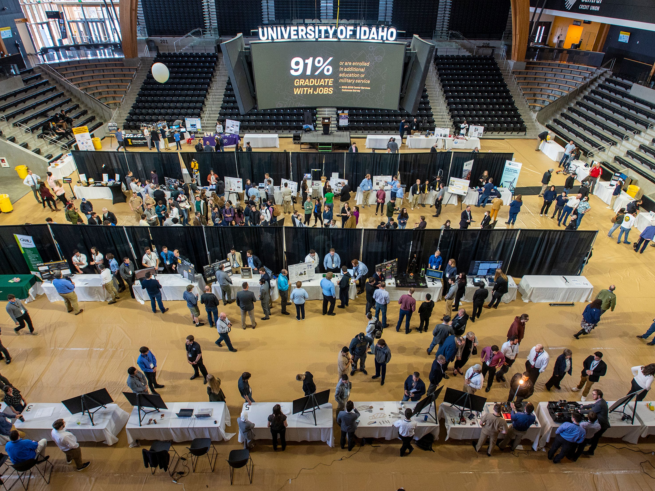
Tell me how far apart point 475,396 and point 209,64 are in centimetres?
2909

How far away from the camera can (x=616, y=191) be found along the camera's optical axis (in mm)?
16973

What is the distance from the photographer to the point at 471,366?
327 inches

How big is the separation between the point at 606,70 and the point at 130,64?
3276 centimetres

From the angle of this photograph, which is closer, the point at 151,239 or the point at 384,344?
the point at 384,344

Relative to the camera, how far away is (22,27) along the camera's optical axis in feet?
99.5

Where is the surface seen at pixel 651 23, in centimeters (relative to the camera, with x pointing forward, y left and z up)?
(2163, -1762, 1209)

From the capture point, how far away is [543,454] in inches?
290

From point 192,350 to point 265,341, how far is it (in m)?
2.16

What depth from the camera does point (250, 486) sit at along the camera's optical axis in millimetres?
6822

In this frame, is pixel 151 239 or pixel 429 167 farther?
pixel 429 167

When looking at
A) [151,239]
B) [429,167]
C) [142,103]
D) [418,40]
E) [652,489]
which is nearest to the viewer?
[652,489]

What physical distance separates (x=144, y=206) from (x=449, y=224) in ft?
35.0

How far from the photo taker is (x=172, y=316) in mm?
10941

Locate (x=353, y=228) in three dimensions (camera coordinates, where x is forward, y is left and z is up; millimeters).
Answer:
(11801, -783, 500)

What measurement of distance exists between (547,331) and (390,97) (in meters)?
7.36

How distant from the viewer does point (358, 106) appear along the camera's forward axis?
31.8ft

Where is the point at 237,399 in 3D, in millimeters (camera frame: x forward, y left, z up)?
(8477, 1961, -3345)

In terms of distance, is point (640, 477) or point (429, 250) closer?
point (640, 477)

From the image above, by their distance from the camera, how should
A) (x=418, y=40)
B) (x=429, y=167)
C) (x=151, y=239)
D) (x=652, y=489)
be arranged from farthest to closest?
(x=429, y=167) > (x=151, y=239) > (x=418, y=40) > (x=652, y=489)

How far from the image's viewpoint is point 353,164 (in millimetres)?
17181

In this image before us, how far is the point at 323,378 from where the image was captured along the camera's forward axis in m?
8.93

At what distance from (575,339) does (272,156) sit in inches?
506
